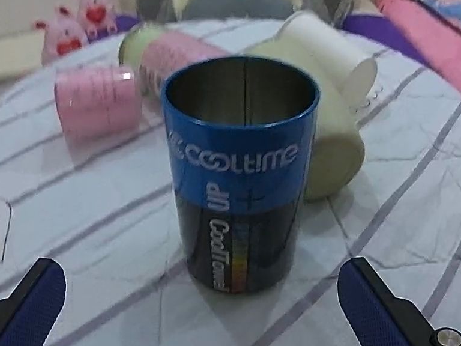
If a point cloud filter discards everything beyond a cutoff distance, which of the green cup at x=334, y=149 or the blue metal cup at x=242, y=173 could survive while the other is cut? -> The blue metal cup
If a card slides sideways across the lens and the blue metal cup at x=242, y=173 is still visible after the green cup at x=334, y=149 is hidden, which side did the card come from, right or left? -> Right
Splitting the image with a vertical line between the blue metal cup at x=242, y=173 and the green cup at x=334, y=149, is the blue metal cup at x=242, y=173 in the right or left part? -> Left
